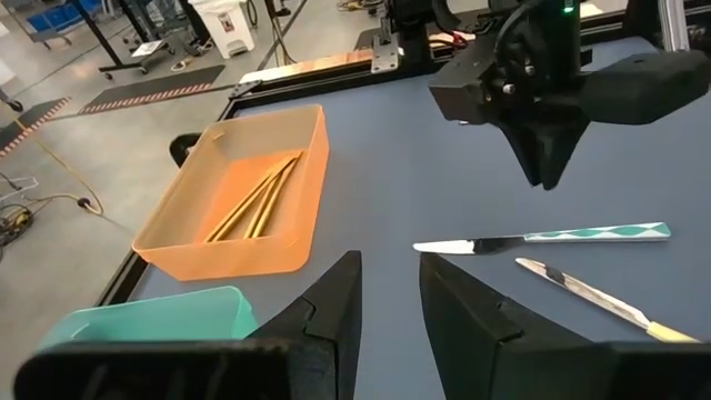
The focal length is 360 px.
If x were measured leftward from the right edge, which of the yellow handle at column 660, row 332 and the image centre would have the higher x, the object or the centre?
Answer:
The centre
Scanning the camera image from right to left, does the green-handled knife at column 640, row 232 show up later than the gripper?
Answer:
No
